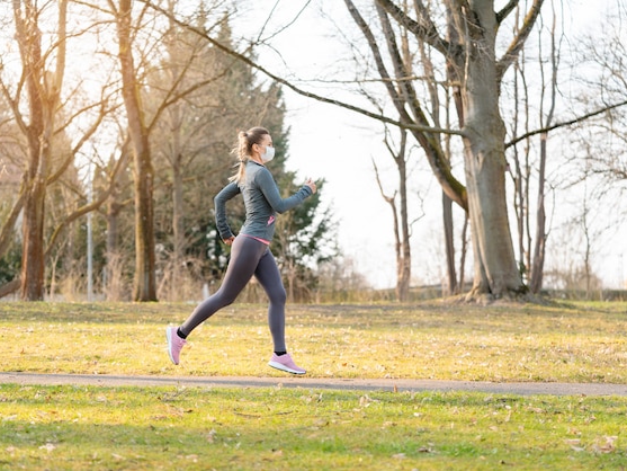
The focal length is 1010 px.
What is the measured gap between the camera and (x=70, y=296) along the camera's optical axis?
29.5 metres

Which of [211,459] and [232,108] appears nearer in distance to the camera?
[211,459]

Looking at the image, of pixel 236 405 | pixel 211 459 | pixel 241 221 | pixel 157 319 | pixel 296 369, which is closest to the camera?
pixel 211 459

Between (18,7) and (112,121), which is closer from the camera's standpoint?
(18,7)

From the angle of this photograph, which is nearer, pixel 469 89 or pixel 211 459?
pixel 211 459

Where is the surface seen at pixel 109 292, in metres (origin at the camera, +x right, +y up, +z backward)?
(-5.77, -1.61, -28.51)

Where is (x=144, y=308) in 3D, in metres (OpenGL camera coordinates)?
(-3.31, -1.42, -19.74)

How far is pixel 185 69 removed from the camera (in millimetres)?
25928

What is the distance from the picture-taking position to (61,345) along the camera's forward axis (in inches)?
513

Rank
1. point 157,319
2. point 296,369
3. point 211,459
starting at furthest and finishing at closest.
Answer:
point 157,319, point 296,369, point 211,459

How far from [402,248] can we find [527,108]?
653cm

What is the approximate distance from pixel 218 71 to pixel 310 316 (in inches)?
674

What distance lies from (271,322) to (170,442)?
3493 millimetres

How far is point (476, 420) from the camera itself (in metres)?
7.02

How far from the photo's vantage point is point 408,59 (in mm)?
25423

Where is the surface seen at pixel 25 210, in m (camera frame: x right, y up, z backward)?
(-6.79, 0.60, -23.66)

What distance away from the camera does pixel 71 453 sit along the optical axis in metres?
5.67

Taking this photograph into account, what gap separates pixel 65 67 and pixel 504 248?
41.2 ft

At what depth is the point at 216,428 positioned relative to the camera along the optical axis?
6.53 metres

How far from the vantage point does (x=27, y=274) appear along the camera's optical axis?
2335 centimetres

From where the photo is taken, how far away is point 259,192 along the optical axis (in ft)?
29.9

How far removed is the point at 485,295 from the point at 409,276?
43.6ft

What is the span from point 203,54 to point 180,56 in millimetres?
780
